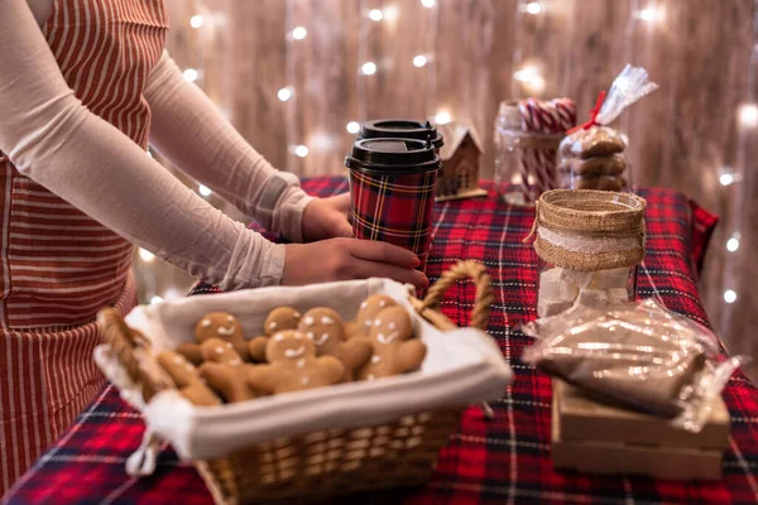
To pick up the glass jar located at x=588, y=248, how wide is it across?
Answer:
Around 0.116 m across.
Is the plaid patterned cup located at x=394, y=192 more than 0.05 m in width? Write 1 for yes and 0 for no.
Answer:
1
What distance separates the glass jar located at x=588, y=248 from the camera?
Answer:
I'd estimate 1.228 m.
